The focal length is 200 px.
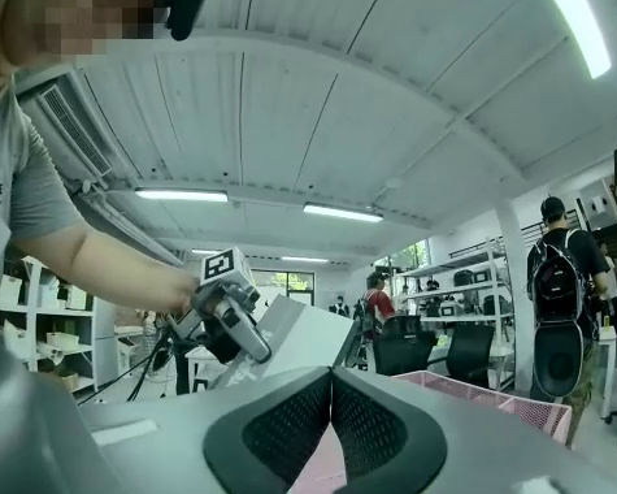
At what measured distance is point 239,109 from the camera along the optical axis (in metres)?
1.648

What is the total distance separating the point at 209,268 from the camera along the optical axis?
29.9 cm

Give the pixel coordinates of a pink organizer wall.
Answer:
(313, 486)

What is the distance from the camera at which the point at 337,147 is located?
2.078 m

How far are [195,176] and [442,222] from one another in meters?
4.116

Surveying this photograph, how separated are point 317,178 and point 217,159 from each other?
1286 millimetres

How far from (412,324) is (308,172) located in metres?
2.126

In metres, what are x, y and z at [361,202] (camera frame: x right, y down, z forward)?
(0.852, -0.742, 3.103)

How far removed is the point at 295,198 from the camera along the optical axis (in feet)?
9.495

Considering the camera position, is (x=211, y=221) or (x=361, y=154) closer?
(x=361, y=154)

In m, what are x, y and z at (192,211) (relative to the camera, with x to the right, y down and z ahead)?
(-2.125, -0.683, 3.422)

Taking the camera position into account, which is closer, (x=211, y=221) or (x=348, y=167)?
(x=348, y=167)

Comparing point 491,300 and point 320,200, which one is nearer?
point 491,300

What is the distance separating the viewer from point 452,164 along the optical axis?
2012mm

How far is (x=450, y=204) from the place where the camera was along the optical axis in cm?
284.2

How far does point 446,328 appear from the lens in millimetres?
3605

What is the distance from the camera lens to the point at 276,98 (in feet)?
5.073

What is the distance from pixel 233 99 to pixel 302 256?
3843 millimetres
